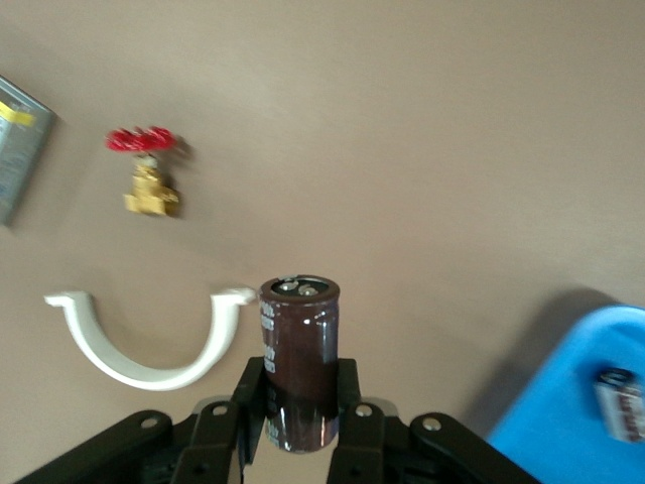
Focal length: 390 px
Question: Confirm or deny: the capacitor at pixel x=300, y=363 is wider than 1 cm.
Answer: Yes.

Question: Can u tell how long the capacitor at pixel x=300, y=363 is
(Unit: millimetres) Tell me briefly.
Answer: The longest measurement of the capacitor at pixel x=300, y=363 is around 67 mm.

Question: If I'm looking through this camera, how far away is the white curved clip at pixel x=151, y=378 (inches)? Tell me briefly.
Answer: The distance between the lens and the white curved clip at pixel x=151, y=378 is 14.6 in.

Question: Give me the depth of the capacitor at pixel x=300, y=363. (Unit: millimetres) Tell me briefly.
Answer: From where the picture was taken, the capacitor at pixel x=300, y=363 is about 138 mm away.

